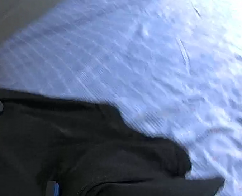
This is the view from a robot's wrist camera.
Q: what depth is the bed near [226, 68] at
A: 22.8 inches.
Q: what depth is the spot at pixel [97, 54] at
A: 34.3 inches.
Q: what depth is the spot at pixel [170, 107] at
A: 22.0 inches.
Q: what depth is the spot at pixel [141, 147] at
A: 6.2 inches.
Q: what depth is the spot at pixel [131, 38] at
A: 33.6 inches.
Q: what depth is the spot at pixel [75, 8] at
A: 50.0 inches.
